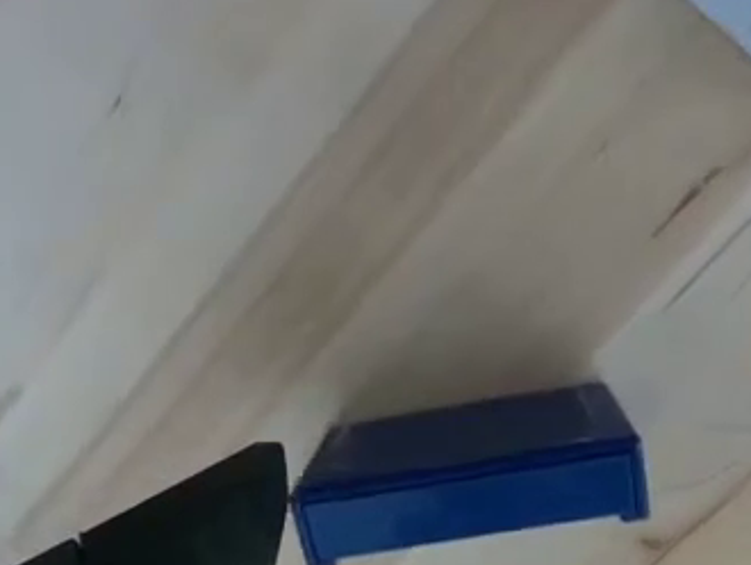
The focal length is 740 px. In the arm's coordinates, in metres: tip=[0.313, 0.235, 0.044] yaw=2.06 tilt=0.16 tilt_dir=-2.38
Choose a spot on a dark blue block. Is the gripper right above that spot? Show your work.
Dark blue block: pixel (508, 463)
Where the gripper would land: (546, 427)
Offset right in the image: about -0.007 m
Offset up in the image: about -0.005 m
Image right, in the arm's axes = (cos(yaw), sin(yaw)) = (cos(2.06), sin(2.06)) = (-0.470, 0.883)
Image up, in the arm's axes = (-sin(yaw), cos(yaw)) = (-0.883, -0.470)
Move = offset right * image right + offset up * image up = -0.007 * (-0.470, 0.883) + (-0.005) * (-0.883, -0.470) = (0.008, -0.004) m
New position = tip + move = (0.313, 0.235) + (0.008, -0.004) = (0.321, 0.231) m
Length of the move = sqrt(0.008^2 + (-0.004)^2) = 0.009 m
Lined up (within 0.02 m)? 0.009 < 0.02, so yes
